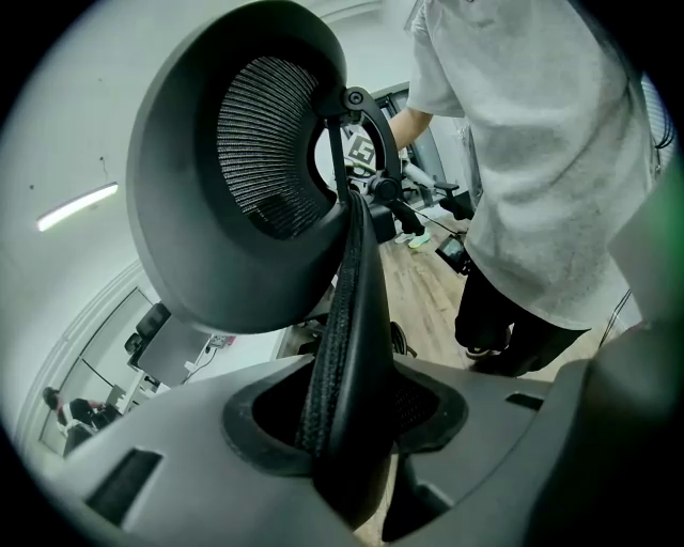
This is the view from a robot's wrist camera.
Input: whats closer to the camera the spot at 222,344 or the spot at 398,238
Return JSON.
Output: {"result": "spot at 222,344"}
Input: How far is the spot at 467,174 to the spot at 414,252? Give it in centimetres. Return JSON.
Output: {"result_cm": 108}
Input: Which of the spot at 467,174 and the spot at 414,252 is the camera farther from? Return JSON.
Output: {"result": "spot at 414,252"}
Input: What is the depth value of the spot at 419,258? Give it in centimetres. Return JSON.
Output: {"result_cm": 165}
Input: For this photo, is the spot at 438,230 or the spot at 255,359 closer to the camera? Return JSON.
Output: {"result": "spot at 255,359"}
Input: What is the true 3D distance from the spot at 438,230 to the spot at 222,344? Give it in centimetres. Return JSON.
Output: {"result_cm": 234}
